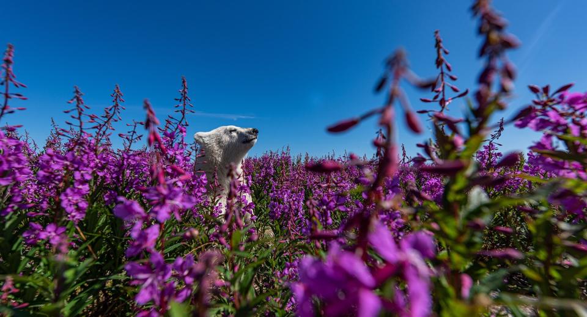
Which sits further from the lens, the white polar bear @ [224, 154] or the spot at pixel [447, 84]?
the white polar bear @ [224, 154]

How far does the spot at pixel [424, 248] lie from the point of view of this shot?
about 45.9 cm

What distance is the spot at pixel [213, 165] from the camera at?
about 245.6 cm

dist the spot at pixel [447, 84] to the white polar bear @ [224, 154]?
about 207.0 cm

